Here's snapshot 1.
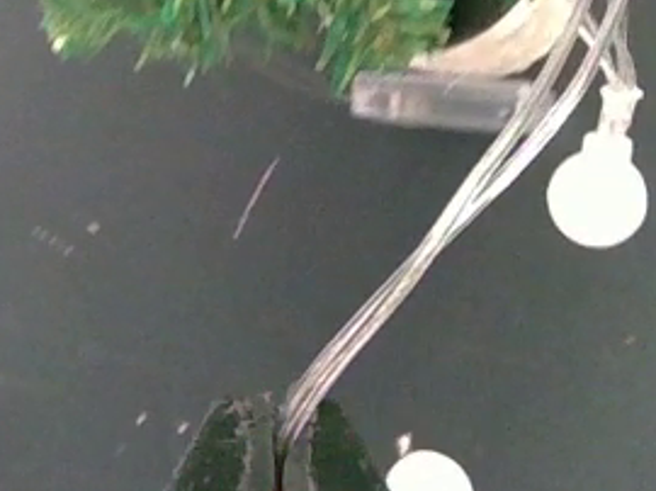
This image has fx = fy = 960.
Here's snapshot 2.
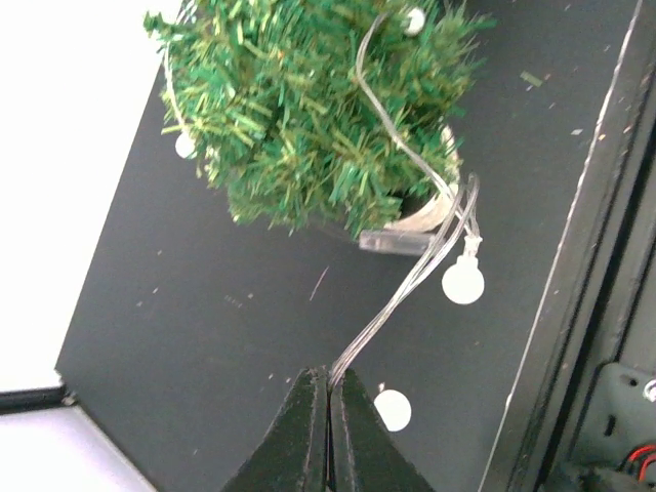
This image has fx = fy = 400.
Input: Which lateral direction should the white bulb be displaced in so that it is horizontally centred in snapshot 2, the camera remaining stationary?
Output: left
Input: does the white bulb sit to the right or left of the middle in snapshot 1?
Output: right
